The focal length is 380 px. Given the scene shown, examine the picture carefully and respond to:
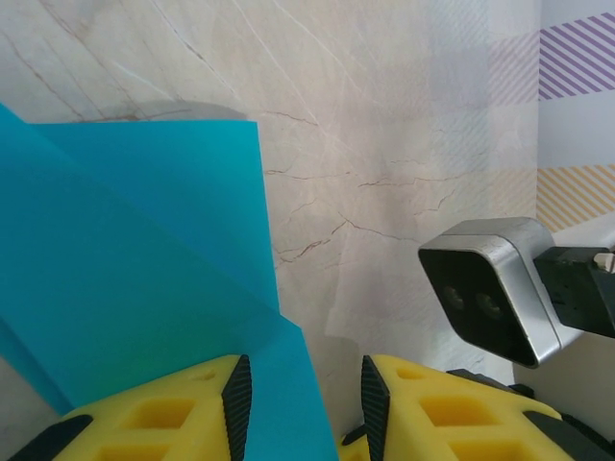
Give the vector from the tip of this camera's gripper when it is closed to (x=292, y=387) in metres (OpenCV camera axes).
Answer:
(-0.004, 0.011, 0.018)

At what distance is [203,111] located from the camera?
0.296 ft

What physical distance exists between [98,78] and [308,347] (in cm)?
9.6

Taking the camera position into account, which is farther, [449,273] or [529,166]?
[529,166]

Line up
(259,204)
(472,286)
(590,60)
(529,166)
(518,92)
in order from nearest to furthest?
(259,204) < (472,286) < (518,92) < (529,166) < (590,60)

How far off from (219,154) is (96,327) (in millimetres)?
45

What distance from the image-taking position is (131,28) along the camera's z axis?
0.076 metres

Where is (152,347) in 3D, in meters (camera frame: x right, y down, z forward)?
(-0.031, 0.024, 0.079)

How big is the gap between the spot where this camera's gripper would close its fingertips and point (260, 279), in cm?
2.7

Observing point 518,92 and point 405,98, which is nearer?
point 405,98

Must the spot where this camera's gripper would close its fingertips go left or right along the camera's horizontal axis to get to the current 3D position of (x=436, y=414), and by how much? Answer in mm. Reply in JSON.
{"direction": "right", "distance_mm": 24}

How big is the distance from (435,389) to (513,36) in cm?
36.0

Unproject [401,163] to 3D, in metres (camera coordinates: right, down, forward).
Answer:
(0.045, -0.031, 0.170)

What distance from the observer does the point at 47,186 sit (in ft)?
0.208

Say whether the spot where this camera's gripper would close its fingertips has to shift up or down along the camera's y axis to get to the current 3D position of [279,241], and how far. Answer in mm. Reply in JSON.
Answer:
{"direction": "up", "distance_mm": 32}

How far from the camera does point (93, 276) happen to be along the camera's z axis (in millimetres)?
70

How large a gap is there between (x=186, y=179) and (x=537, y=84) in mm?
467

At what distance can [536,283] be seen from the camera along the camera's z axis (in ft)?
0.353

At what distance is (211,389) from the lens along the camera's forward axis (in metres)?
0.071

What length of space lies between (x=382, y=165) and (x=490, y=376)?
251 mm

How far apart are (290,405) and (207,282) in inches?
1.95

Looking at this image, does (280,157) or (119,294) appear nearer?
(119,294)

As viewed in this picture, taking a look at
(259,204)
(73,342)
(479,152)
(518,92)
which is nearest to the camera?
(73,342)

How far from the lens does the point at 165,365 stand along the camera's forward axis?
8.1 centimetres

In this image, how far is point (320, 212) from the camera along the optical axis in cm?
12.7

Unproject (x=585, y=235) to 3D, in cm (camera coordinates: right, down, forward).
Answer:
(8.2, 0.1, 10.8)

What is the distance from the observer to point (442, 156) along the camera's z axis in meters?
0.209
